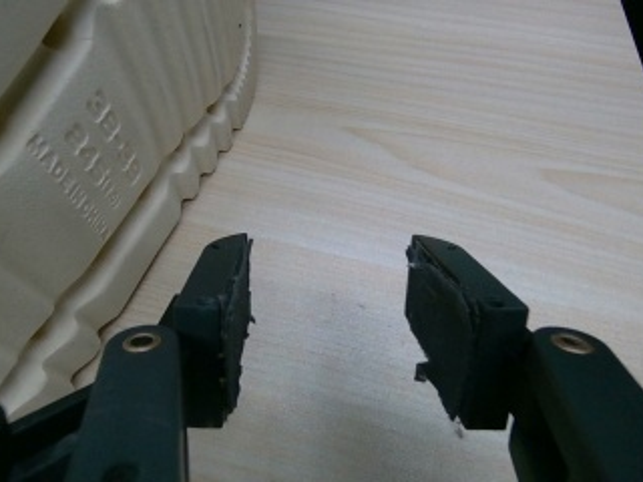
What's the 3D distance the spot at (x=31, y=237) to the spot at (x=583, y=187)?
The straight-line distance between the spot at (x=31, y=237) and the spot at (x=583, y=187) is 202 mm.

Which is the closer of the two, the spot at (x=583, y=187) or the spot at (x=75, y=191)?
Between the spot at (x=75, y=191) and the spot at (x=583, y=187), the nearer to the camera turns out to be the spot at (x=75, y=191).

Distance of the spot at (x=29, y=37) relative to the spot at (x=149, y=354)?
The spot at (x=149, y=354) and the spot at (x=29, y=37) sit about 72 mm from each other.

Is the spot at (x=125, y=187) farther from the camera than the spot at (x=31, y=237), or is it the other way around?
Of the spot at (x=125, y=187) and the spot at (x=31, y=237), the one farther from the camera is the spot at (x=125, y=187).

